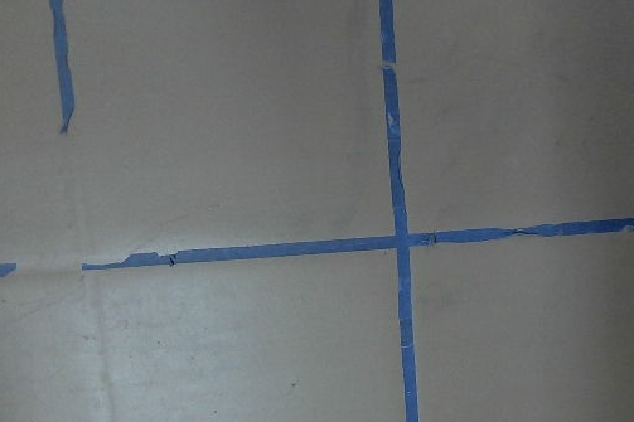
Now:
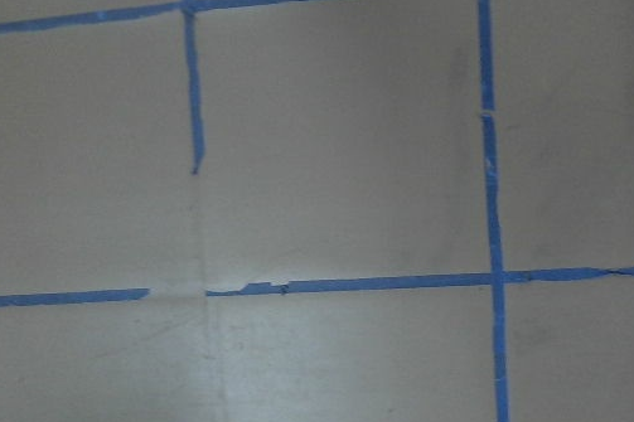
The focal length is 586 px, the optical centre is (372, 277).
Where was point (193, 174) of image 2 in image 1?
[62, 133]
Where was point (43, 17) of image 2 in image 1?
out of view
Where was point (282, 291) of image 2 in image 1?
[171, 262]
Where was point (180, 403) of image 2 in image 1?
[59, 390]
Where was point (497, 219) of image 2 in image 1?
[400, 179]
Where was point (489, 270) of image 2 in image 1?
[393, 233]
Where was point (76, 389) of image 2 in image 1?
out of view
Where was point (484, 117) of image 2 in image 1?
[385, 70]
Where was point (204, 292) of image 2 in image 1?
[81, 266]
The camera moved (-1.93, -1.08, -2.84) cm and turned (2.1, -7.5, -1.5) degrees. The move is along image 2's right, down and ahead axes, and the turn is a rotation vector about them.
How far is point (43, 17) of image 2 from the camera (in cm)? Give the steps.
In image 1: out of view, so can't triangulate
Depth: about 50.5 cm
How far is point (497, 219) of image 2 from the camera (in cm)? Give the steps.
In image 1: (400, 179)
Lens distortion: small
With the camera's turn undone = (400, 179) rotated by (-2.1, 7.5, 1.5) degrees = (480, 201)
Disparity in y = 201 - 219 = -18 px
Pixels from centre = 201 - 277 = -76 px
Depth = (focal length * move down - pixels from centre * move ahead) / disparity = (586 * (-1.08) - (-76) * (-2.84)) / (-18) = (-632.88 - 215.84) / (-18) = -848.72 / (-18) = 47.2 cm
